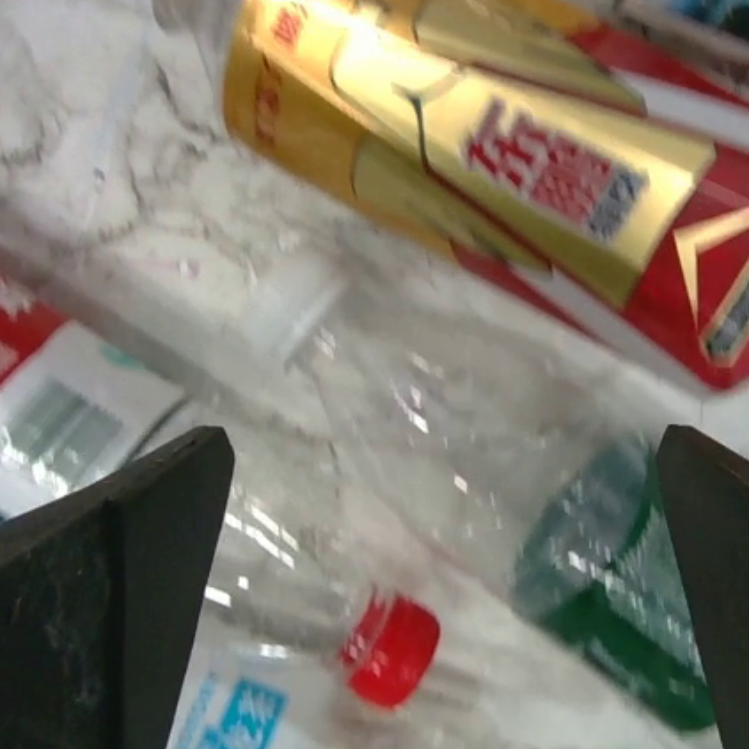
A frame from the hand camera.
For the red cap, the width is 2.4 cm.
